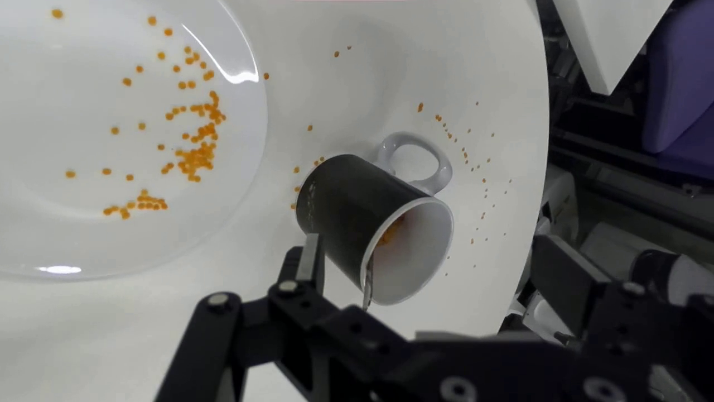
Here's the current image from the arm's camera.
[request] Relative to the camera, where is the dark mug? Axes are x forward, y left, z up; units are cm.
[reply] [25.4, -1.6, -0.9]
[request] Roughly where is the mug handle relative to the camera, in cm? Use x forward, y left, z up for the axes and give x, y, z.
[reply] [28.1, -6.0, 1.1]
